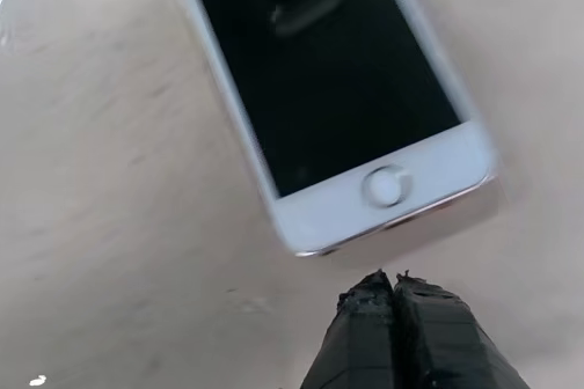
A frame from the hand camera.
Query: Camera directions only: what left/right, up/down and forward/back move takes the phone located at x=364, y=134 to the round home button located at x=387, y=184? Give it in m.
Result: right 0.006 m, then down 0.013 m, then back 0.001 m
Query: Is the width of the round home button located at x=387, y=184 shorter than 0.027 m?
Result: yes
